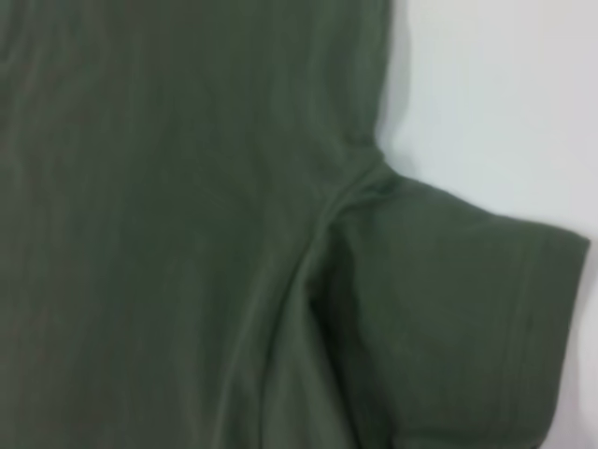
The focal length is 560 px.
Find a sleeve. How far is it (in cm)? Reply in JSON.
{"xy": [443, 312], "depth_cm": 22.5}
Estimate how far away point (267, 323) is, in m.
0.244
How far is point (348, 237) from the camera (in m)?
0.250
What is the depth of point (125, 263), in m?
0.284
